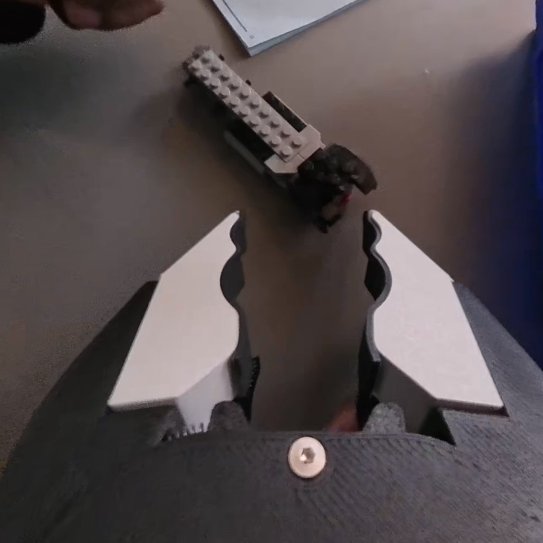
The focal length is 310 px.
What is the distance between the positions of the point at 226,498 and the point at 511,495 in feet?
0.140

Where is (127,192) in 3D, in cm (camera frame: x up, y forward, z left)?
(4.5, 18.0, 7.8)

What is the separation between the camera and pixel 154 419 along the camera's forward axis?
0.213 feet

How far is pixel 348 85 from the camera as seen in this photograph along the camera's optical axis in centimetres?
17.4

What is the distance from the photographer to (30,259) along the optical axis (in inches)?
7.11

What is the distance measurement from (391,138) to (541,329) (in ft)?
0.408

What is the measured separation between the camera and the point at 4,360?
17.3 centimetres

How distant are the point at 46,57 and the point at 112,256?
0.462ft

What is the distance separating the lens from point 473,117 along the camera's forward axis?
0.527 ft

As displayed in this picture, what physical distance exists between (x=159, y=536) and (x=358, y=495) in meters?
0.028

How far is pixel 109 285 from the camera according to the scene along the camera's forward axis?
173 mm

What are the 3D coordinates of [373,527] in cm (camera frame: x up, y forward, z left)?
(-3.5, 4.6, -1.5)

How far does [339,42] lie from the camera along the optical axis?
179 millimetres

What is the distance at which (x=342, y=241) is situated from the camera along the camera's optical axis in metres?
0.161

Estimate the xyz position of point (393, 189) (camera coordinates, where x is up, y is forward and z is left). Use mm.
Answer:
(46, 161, -67)

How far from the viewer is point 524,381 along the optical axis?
6.4cm
